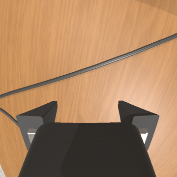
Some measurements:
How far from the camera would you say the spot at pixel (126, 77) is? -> About 219mm
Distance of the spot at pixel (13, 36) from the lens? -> About 191mm
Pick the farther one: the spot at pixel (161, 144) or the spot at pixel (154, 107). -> The spot at pixel (161, 144)
